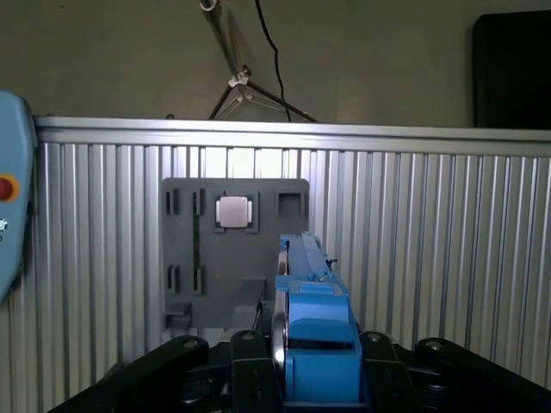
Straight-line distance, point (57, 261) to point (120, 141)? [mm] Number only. 196
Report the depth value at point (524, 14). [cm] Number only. 118.1
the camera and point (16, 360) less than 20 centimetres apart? No.
